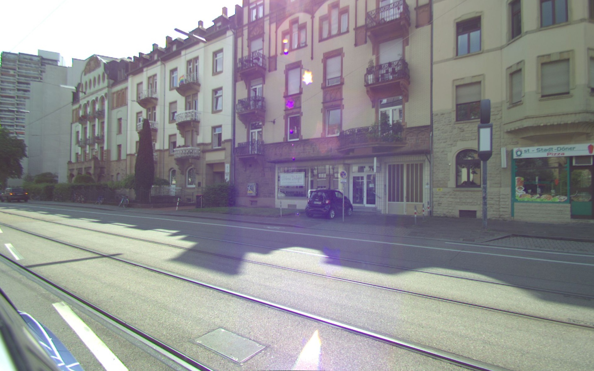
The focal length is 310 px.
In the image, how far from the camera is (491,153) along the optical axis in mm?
11825

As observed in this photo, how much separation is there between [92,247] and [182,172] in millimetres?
24199

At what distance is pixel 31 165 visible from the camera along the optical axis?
6955 centimetres

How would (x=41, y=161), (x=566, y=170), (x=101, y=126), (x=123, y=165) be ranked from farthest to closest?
(x=41, y=161)
(x=101, y=126)
(x=123, y=165)
(x=566, y=170)

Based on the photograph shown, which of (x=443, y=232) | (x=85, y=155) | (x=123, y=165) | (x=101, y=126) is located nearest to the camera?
(x=443, y=232)

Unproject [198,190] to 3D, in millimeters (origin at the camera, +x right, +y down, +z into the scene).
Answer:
(-8968, 536, 29611)

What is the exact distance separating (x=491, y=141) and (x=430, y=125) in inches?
234

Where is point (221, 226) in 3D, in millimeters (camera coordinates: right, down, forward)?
(-3273, 1883, 14361)

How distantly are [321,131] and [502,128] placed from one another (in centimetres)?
1066

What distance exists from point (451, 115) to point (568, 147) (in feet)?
17.0

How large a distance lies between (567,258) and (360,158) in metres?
12.5

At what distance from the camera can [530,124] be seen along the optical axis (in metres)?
13.9

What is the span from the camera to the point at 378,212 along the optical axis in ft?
62.3

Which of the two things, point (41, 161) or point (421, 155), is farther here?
point (41, 161)

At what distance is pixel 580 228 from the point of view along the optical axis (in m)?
12.6

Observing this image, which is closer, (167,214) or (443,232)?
(443,232)

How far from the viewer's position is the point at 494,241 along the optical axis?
10670 millimetres

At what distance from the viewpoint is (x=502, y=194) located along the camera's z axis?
15.3 meters

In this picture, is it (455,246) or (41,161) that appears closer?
(455,246)

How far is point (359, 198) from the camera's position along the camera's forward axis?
2301 centimetres

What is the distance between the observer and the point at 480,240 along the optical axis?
10.8 meters

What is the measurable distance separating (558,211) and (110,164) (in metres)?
46.6

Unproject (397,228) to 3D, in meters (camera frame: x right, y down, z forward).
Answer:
(4.59, 1.86, 13.47)
